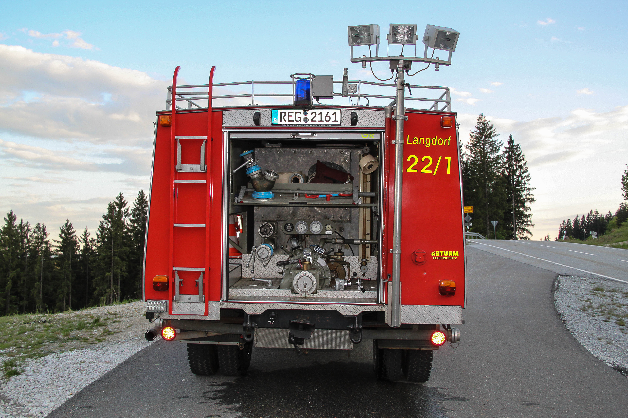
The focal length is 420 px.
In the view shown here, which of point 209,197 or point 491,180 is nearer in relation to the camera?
point 209,197

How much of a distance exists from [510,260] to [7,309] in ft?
186

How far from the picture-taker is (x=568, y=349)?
653 cm

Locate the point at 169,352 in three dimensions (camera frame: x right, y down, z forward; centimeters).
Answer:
(-211, 211, 607)

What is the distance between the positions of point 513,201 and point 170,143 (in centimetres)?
6753

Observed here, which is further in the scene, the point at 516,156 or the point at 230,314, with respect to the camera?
the point at 516,156

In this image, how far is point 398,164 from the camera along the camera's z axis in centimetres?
391

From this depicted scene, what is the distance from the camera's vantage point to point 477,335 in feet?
23.9

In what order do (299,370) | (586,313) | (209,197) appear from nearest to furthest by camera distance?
1. (209,197)
2. (299,370)
3. (586,313)

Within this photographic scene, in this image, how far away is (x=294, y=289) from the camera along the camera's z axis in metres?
4.39

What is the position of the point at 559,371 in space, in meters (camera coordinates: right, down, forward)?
(3.25, 2.15, 5.50)

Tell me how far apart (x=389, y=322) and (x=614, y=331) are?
20.0ft

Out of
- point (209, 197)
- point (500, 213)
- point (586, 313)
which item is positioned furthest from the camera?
point (500, 213)

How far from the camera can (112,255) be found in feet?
176

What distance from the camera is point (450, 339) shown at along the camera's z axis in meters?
4.02

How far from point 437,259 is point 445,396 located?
1630 millimetres

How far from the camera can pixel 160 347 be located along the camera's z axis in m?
6.34

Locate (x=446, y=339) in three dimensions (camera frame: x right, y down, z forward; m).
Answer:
(1.30, 1.29, 4.07)

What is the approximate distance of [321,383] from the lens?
4.78 metres

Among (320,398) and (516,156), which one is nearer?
(320,398)

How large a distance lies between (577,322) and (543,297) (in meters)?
2.51

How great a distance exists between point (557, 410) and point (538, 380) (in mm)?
937

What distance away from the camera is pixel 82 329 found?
25.8 ft
